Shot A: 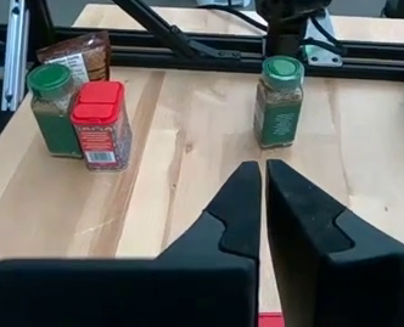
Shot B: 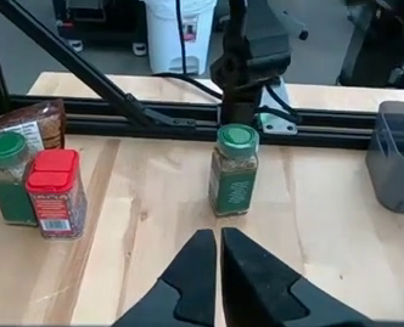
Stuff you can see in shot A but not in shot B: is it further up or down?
down
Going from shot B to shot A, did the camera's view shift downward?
yes
